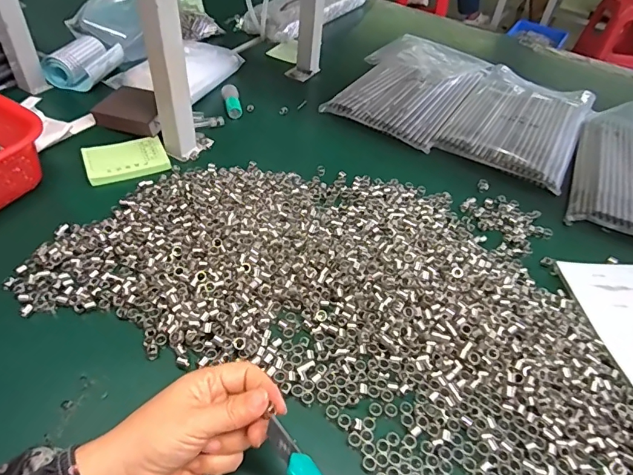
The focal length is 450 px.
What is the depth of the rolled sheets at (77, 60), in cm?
72.1
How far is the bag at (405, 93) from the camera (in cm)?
77.2
